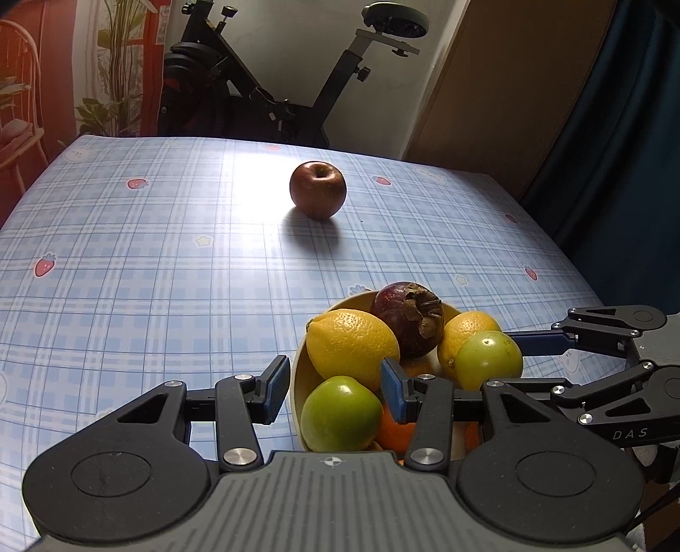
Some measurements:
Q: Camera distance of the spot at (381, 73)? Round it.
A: 42 in
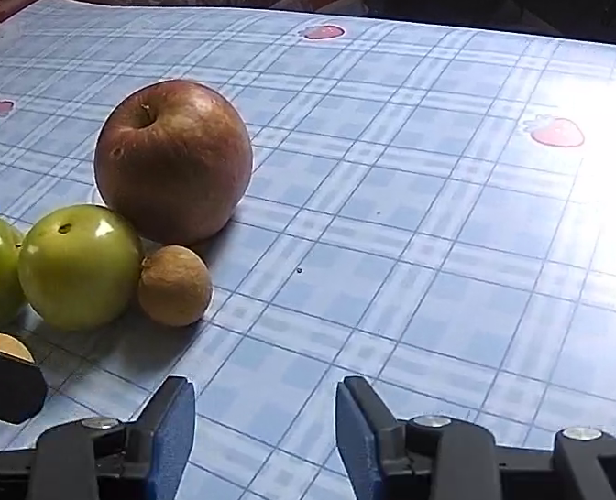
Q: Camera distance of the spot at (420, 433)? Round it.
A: 4 in
